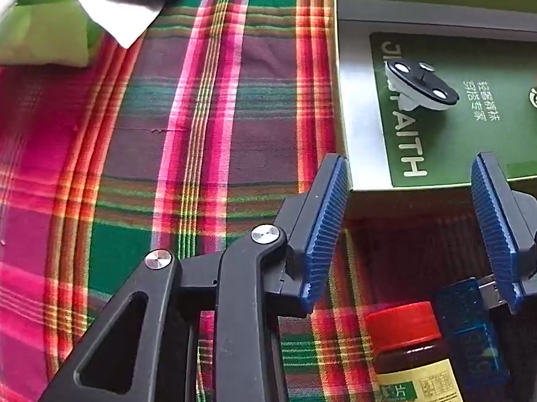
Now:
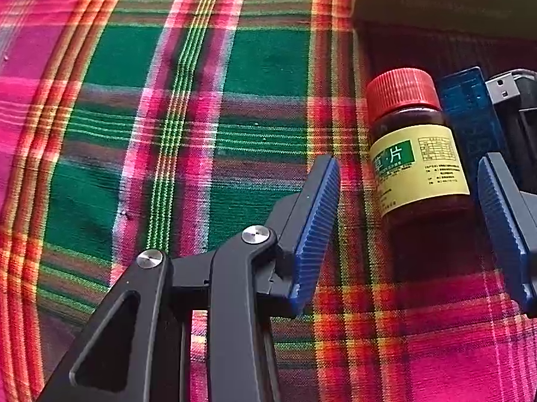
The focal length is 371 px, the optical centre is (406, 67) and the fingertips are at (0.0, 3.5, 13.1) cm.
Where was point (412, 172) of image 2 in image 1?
out of view
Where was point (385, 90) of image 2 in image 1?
[387, 327]
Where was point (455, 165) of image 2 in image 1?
[453, 393]
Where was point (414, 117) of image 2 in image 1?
[415, 356]
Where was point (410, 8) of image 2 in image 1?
[403, 209]
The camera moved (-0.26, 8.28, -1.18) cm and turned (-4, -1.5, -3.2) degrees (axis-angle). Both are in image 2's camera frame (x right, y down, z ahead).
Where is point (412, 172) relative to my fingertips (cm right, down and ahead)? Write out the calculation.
Same point in image 1: out of view, so can't triangulate
Depth by eye ≈ 11.1 cm
Right of the camera = (x − centre x) × depth ÷ focal length = (412 − 406) × 11.1 ÷ 371 = 0.2 cm
Down from the camera = (y − centre y) × depth ÷ focal length = (172 − 67) × 11.1 ÷ 371 = 3.1 cm
From the fingertips = (right, down, depth) − fingertips = (0.2, 3.1, 11.1) − (0.0, 3.5, 13.1) = (0.2, -0.4, -2.0) cm
If I closed now, would that point be between the fingertips? yes
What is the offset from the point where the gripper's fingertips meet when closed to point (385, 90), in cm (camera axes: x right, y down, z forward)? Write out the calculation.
Same point in image 1: (387, 327)
Lens distortion: too large to triangulate
Depth by eye ≈ 13.4 cm
Right of the camera = (x − centre x) × depth ÷ focal length = (385 − 406) × 13.4 ÷ 371 = -0.8 cm
Down from the camera = (y − centre y) × depth ÷ focal length = (90 − 67) × 13.4 ÷ 371 = 0.8 cm
From the fingertips = (right, down, depth) − fingertips = (-0.8, 0.8, 13.4) − (0.0, 3.5, 13.1) = (-0.8, -2.7, 0.3) cm
If I closed now, would that point be between the fingertips? no
